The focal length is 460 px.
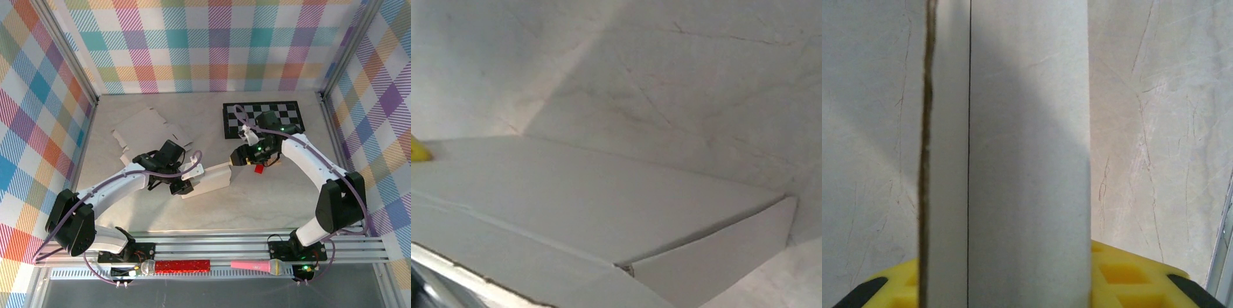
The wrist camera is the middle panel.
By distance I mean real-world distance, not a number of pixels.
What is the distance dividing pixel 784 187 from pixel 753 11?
0.283 ft

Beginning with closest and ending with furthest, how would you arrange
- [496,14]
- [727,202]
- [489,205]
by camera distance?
[489,205], [727,202], [496,14]

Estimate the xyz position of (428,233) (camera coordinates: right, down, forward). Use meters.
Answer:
(-0.053, 0.023, 0.134)

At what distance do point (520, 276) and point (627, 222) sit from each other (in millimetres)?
51

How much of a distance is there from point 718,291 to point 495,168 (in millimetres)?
119

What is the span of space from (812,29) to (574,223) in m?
0.141

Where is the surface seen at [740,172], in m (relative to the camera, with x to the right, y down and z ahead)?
(0.064, 0.009, 0.230)

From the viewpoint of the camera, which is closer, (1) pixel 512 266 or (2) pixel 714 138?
(1) pixel 512 266

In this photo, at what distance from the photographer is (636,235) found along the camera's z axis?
138mm

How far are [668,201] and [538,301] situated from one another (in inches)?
3.70

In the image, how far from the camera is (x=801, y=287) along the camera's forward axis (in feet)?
0.694

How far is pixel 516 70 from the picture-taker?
13.18 inches

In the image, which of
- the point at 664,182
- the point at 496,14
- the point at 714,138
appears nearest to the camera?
the point at 664,182

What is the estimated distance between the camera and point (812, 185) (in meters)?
0.207

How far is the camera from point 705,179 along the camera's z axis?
23.3cm

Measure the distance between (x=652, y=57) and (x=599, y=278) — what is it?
175mm

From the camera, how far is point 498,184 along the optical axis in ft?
0.627

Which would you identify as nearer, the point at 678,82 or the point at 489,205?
the point at 489,205

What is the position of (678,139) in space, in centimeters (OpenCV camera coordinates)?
(3.5, -0.8, 25.2)

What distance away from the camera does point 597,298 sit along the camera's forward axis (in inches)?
3.95

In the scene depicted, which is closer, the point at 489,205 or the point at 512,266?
the point at 512,266

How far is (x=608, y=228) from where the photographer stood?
0.474ft

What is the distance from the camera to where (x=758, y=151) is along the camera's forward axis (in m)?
0.223
